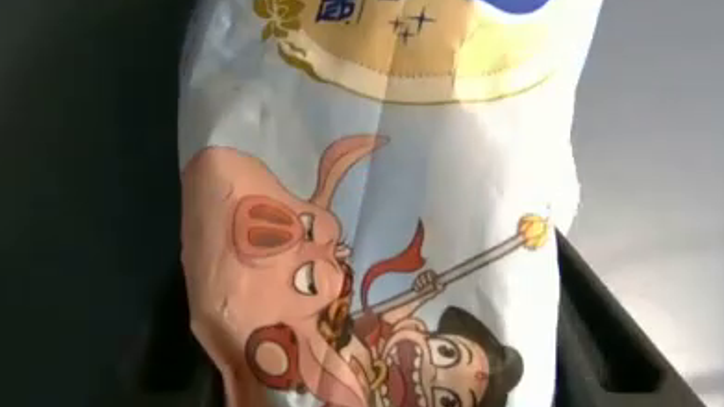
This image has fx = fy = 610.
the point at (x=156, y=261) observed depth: 20.5 centimeters
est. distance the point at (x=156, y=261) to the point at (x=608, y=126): 15.2 centimeters
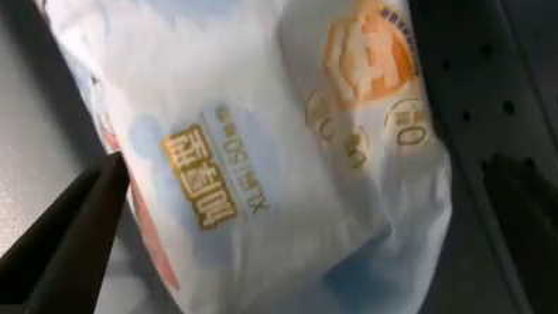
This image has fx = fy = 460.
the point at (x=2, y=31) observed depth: 16.3 centimeters
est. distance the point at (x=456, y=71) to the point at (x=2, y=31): 18.2 centimeters
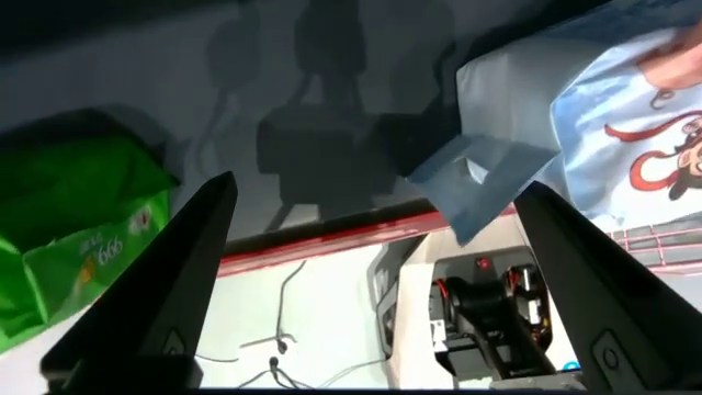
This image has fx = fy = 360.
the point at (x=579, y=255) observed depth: 9.0 centimeters
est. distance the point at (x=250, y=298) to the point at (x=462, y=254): 70.5 centimeters
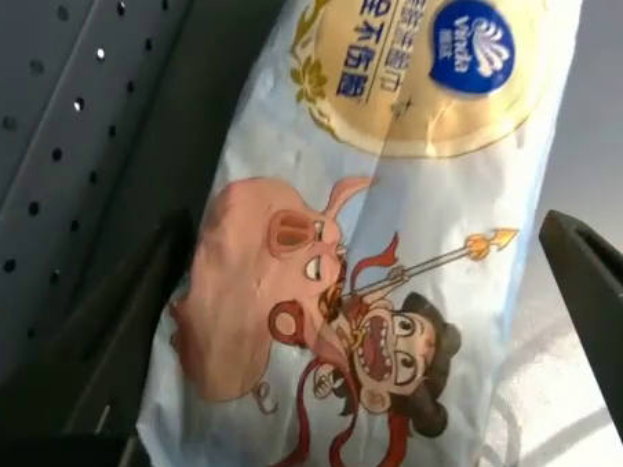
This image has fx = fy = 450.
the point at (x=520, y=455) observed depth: 16.0 centimeters
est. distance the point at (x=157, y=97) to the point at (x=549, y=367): 22.4 centimeters
